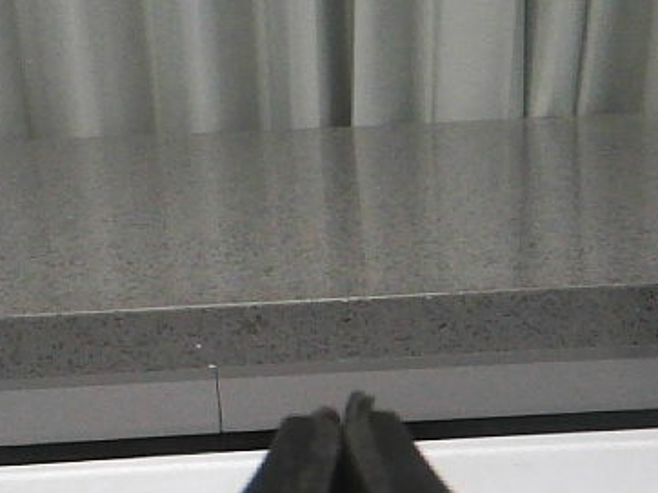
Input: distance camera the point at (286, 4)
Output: roughly 112.3 centimeters
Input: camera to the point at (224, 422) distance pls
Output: roughly 54.8 centimeters
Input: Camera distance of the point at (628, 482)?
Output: roughly 49.2 centimeters
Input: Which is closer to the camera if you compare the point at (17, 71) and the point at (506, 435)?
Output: the point at (506, 435)
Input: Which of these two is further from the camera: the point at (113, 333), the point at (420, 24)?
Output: the point at (420, 24)
